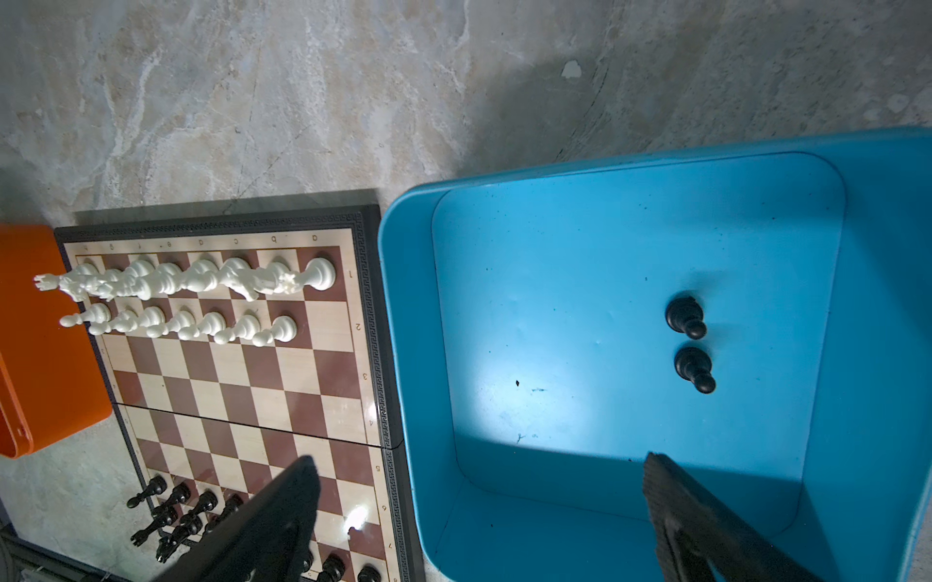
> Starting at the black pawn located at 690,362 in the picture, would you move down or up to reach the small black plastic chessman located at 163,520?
Down
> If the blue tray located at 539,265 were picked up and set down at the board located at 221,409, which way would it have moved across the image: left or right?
Left
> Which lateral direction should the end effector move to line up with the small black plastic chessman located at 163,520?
Left
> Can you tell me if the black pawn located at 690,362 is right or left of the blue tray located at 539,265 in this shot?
Right
